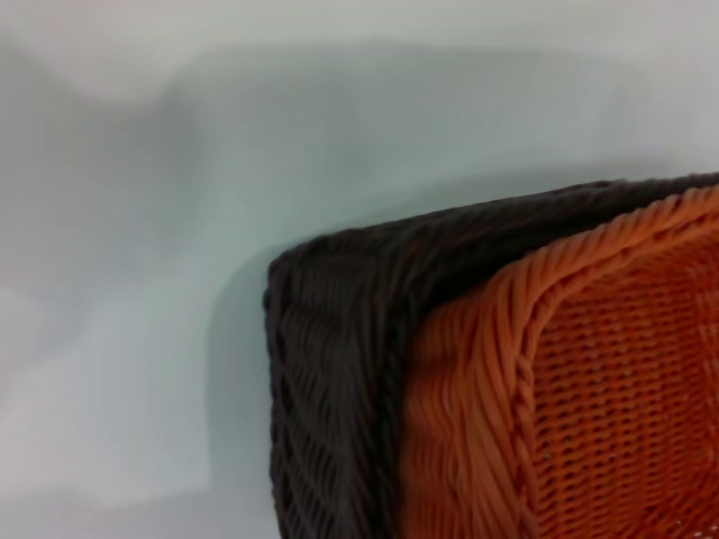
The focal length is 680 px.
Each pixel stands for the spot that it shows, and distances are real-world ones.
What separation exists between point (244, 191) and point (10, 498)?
13.3cm

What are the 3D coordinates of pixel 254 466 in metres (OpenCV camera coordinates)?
(-0.048, 0.084, 0.292)

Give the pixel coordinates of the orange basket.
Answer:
(584, 383)

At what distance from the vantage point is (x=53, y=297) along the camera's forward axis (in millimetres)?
226

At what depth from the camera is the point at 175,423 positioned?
10.41 inches

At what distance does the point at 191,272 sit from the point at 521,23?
0.19m

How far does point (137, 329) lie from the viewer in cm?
24.5

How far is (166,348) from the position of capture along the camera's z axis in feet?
0.83

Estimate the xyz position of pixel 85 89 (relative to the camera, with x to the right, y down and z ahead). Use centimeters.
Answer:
(-8.8, -5.7, 21.5)

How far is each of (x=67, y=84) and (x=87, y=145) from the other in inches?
0.75

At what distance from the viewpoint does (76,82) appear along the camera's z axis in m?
0.21

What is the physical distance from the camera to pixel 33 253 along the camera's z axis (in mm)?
218

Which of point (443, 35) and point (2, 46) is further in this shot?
point (443, 35)

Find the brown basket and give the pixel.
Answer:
(327, 383)

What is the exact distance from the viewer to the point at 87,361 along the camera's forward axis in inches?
9.35

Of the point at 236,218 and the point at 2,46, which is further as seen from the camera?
the point at 236,218

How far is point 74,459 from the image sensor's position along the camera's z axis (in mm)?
244

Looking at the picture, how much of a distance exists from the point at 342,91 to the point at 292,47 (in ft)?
0.09

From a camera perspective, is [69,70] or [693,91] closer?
[69,70]
